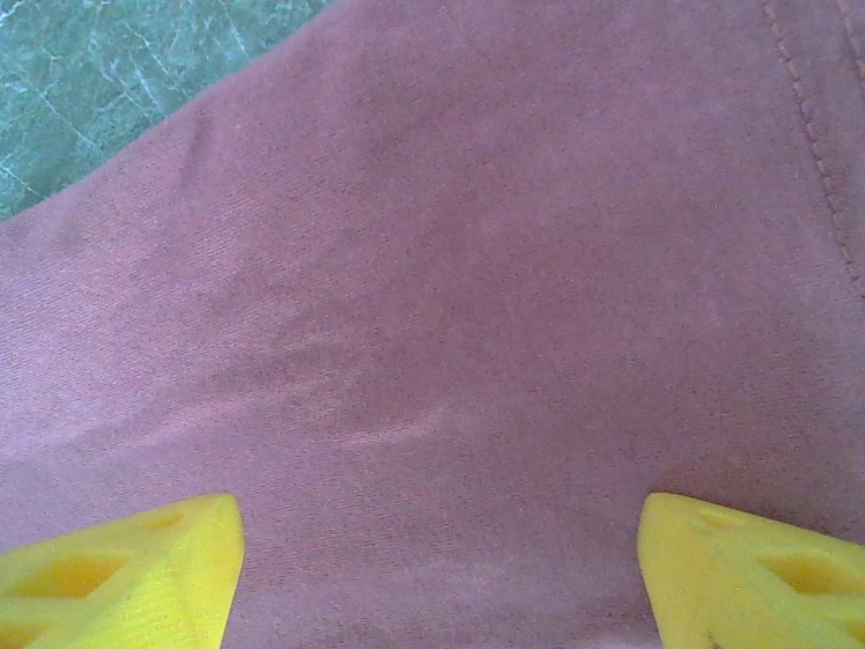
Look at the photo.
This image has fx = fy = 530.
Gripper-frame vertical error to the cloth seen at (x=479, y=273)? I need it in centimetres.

up by 3.8 centimetres

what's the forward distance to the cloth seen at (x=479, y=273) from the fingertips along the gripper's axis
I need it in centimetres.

approx. 2.3 centimetres

